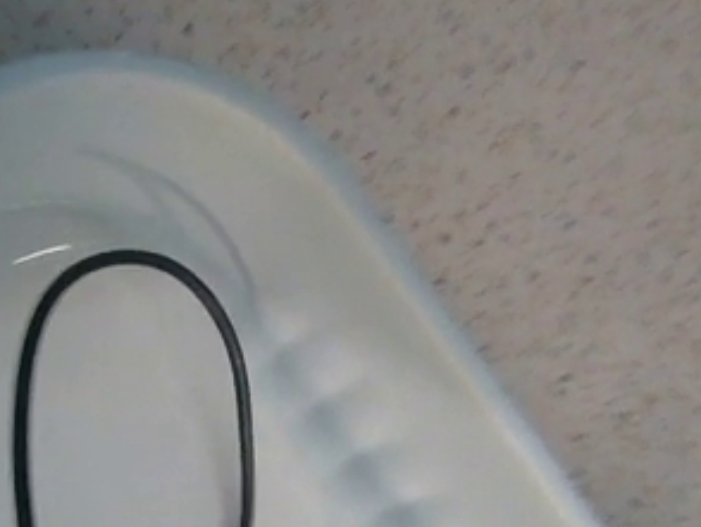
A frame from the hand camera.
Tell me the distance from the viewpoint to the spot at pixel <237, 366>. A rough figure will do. 9 inches.
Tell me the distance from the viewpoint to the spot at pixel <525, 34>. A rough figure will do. 12 inches.
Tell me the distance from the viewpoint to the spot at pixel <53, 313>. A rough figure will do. 8 inches.
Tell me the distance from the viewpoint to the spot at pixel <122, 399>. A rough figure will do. 8 inches.
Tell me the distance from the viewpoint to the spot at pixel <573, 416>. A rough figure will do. 10 inches.
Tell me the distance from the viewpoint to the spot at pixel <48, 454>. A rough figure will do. 8 inches.
